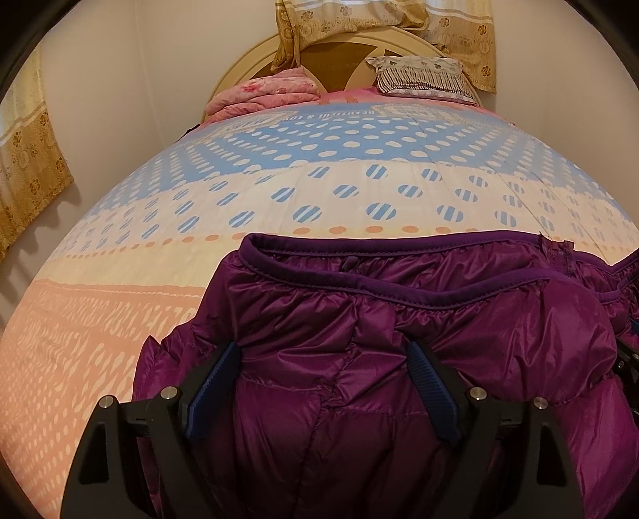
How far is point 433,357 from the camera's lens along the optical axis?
3.32 inches

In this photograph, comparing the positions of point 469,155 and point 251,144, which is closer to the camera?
point 469,155

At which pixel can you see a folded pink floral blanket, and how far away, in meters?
(263, 93), 0.916 meters

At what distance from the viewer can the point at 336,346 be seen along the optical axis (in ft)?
0.324

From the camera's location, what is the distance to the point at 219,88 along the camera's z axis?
1247 mm

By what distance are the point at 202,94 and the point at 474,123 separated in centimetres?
172.4

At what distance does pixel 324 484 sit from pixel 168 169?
66.1cm

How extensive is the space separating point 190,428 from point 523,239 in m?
0.177

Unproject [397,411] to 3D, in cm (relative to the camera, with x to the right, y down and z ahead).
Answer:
(3.0, 5.2, 8.2)

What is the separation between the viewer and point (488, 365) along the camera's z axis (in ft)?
0.271

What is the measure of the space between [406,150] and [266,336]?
14.47 inches

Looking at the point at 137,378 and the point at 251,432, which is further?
the point at 137,378

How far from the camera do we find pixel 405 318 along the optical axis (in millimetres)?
99

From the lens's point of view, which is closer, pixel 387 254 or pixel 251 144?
pixel 387 254

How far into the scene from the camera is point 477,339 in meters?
0.089

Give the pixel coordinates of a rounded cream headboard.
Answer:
(239, 66)

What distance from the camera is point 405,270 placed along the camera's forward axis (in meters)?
0.107

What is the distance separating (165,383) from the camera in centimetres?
9.7

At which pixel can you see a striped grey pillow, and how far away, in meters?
(419, 78), 0.918 meters

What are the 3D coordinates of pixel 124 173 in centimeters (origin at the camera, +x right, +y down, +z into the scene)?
(-139.5, -72.4, 126.3)
